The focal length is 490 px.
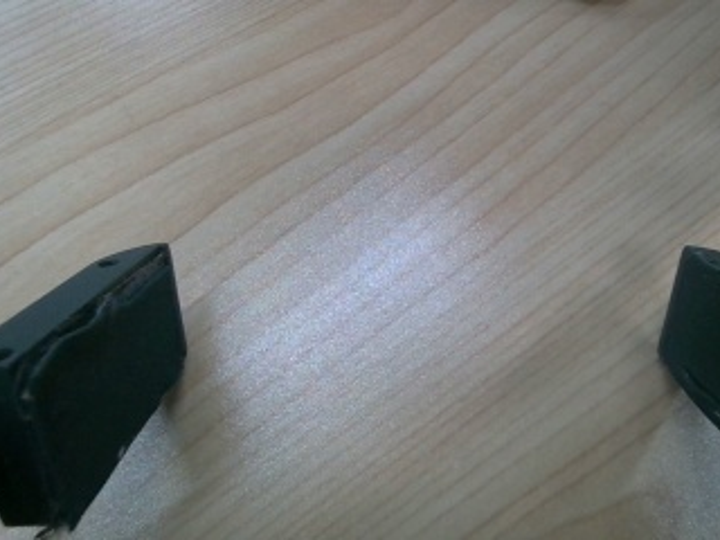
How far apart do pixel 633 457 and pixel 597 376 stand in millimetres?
16

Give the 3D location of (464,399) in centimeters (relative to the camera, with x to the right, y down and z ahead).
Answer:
(2.0, 2.5, 9.4)

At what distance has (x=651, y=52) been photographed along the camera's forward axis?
126 mm

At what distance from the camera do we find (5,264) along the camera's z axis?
0.109 metres

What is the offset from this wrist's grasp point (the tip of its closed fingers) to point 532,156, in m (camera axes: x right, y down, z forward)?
(0.024, -0.029, 0.004)

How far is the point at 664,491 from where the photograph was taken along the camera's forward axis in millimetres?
86

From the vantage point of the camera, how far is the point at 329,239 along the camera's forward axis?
0.108 meters

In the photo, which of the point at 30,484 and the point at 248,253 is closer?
the point at 30,484

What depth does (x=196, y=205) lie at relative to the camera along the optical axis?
113mm

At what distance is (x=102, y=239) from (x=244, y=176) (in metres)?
0.034

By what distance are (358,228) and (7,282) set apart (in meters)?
0.075

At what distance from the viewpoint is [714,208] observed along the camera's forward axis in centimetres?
10.7

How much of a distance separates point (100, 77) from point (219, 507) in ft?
0.353

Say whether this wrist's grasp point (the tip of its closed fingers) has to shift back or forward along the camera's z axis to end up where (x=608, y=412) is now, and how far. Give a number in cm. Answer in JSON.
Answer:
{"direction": "back", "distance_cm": 1.9}

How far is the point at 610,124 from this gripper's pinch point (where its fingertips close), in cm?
6.0

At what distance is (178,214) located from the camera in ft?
0.368

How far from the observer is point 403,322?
0.100m

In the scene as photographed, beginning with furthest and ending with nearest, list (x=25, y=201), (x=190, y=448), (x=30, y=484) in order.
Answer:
(x=25, y=201), (x=190, y=448), (x=30, y=484)

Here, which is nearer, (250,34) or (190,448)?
(190,448)

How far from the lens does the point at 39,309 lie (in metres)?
0.065

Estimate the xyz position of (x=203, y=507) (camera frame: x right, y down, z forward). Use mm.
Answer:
(-28, 43, 89)

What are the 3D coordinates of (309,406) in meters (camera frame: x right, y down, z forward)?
(-0.010, 0.026, 0.095)

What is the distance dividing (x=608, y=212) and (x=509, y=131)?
0.030m

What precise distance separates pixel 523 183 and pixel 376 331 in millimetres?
49

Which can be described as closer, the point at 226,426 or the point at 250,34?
the point at 226,426

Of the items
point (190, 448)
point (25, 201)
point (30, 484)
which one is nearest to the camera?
point (30, 484)

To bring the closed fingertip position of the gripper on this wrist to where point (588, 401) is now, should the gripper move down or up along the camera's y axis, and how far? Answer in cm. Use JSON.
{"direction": "down", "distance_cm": 2.4}
